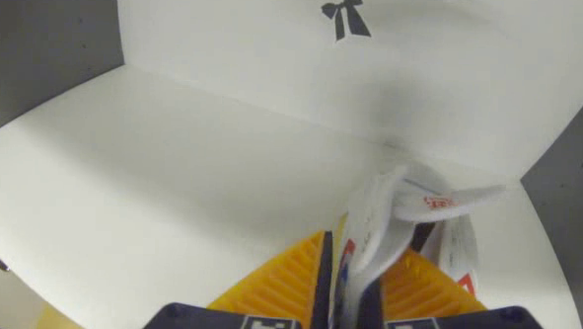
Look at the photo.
<question>Report the depth value at pixel column 404, row 54. Answer in cm. Answer in a sentence.</question>
<answer>It's 22.5 centimetres away.</answer>
<question>Report the depth value at pixel column 381, row 140. Answer in cm. Answer in a sentence.</question>
<answer>It's 30.7 centimetres away.</answer>
<question>Report the depth value at pixel column 445, row 39. Answer in cm. Answer in a sentence.</question>
<answer>It's 20.1 centimetres away.</answer>
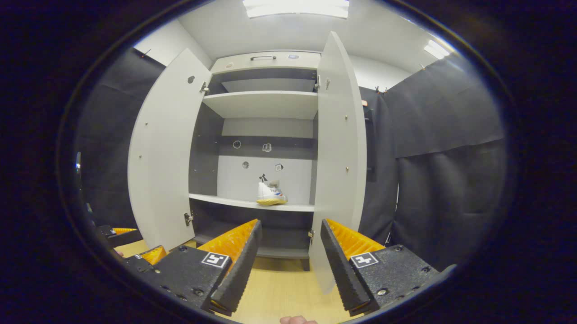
<question>Report the depth value at the cabinet at column 266, row 105. Answer in cm. Answer in a sentence.</question>
<answer>It's 59.4 centimetres away.</answer>
<question>Report the depth value at pixel column 352, row 140. Answer in cm. Answer in a sentence.</question>
<answer>It's 20.7 centimetres away.</answer>
<question>Report the depth value at pixel column 309, row 123. Answer in cm. Answer in a sentence.</question>
<answer>It's 72.7 centimetres away.</answer>
